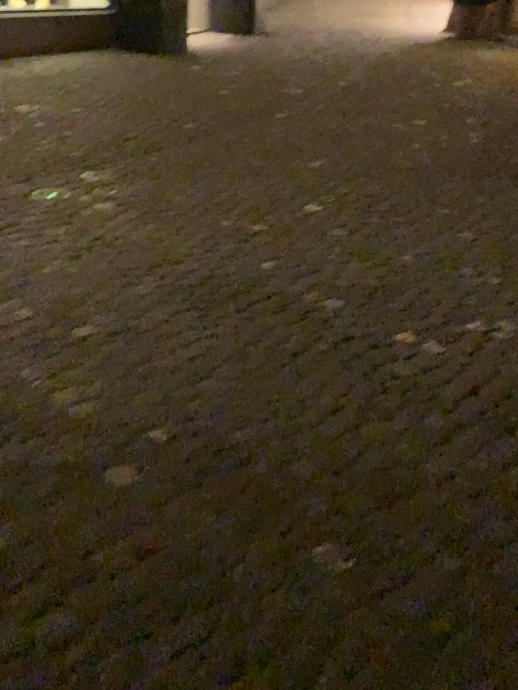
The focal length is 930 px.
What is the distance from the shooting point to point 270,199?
4741 millimetres

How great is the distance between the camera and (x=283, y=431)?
2.68 m

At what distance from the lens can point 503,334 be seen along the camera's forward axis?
3.48 m

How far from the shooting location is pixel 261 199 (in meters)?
4.73

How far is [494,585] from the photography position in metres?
2.13

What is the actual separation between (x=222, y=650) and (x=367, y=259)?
2.51m

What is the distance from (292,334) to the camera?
11.0ft

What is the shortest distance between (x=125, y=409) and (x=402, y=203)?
2577 millimetres

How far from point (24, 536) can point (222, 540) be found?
45cm

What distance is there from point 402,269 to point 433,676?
2452mm

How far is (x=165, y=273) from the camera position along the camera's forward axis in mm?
3814

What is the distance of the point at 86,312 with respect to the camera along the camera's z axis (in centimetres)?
341

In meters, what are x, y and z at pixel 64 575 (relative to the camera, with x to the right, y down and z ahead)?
(-0.41, 0.49, 2.05)

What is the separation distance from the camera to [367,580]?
2.10 m

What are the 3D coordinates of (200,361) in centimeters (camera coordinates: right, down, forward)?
(-19, 5, 308)

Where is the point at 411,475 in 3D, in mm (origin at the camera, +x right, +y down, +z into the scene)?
(404, 343, 2513)
